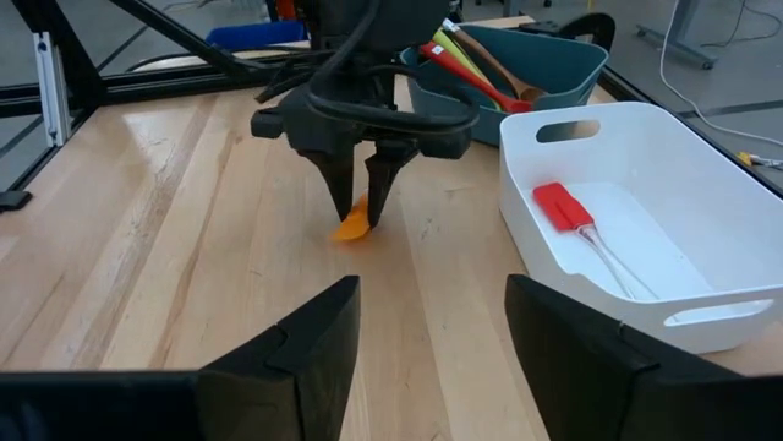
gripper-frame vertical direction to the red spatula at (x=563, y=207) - down
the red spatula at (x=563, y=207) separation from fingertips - 27 cm
